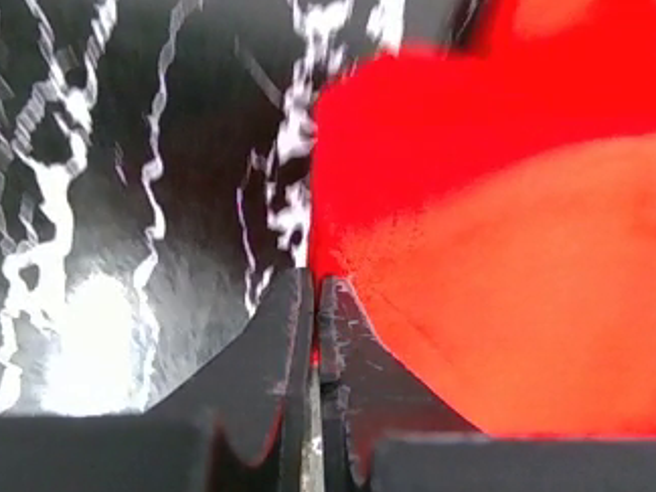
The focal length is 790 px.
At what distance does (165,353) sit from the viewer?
31.5 cm

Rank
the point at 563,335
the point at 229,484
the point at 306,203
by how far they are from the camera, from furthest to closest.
the point at 563,335 → the point at 306,203 → the point at 229,484

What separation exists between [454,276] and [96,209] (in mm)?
155

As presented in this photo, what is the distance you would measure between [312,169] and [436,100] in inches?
2.58

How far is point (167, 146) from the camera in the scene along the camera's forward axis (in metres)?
0.307

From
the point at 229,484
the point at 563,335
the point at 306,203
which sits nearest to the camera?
the point at 229,484

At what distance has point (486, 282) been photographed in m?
0.357

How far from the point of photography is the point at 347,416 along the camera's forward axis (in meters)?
0.084

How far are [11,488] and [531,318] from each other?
1.154 feet

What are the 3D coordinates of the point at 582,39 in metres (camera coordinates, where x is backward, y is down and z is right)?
(-0.381, -0.102, 0.125)

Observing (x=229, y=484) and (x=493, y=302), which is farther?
(x=493, y=302)

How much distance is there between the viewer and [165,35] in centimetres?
30.3

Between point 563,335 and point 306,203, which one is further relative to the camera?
point 563,335

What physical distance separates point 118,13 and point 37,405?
150mm

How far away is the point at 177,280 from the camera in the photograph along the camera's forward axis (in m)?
0.314

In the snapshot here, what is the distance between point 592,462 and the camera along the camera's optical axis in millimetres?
34

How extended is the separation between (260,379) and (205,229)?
0.227 meters

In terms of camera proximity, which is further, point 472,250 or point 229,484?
point 472,250

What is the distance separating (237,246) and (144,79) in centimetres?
7.6

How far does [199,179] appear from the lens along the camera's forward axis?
314 millimetres

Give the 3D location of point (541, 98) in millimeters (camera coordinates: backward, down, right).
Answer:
(-371, -70, 102)

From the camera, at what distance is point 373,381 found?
0.094 m

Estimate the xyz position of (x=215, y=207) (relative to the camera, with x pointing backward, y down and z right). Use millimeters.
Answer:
(-318, -16, -45)
